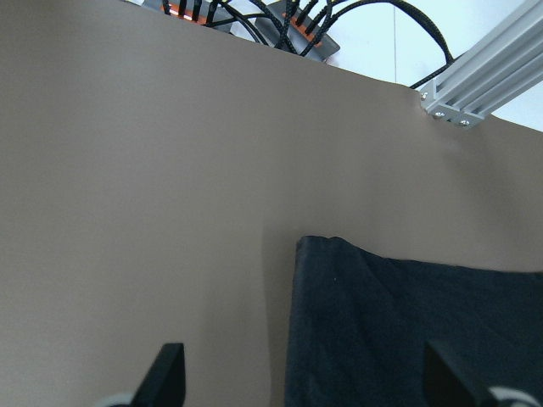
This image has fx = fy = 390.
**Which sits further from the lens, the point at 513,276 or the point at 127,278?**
The point at 513,276

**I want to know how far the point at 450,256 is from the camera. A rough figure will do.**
About 37 cm

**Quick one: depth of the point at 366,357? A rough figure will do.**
About 31 cm

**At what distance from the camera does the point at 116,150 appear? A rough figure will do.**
About 30 cm

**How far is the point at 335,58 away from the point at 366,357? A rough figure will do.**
About 35 cm

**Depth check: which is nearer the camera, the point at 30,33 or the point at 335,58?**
The point at 30,33

